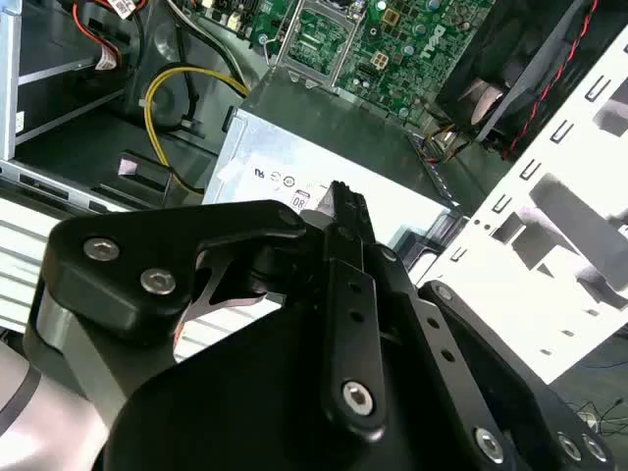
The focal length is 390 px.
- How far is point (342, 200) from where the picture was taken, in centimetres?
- 14.8 centimetres
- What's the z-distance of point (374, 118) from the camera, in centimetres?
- 33.4 centimetres
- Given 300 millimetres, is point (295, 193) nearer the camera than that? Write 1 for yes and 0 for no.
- 1
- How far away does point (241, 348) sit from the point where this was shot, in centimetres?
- 7.3 centimetres
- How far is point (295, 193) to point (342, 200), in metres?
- 0.080 metres
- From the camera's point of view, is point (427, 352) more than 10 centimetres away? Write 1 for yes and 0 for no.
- 0
